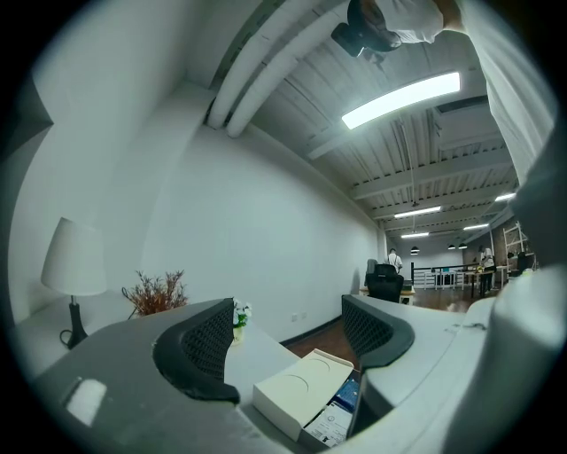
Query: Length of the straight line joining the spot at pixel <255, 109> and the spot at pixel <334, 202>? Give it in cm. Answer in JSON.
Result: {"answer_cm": 180.0}
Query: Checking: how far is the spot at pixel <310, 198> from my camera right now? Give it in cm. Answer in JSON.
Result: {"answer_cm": 183.3}
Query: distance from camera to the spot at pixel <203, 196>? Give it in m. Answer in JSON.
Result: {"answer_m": 1.016}
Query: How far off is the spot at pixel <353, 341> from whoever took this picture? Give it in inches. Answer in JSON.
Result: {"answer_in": 2.6}
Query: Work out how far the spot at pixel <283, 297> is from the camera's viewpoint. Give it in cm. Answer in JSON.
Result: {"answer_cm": 137.0}
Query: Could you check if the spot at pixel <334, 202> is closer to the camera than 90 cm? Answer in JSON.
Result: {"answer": false}
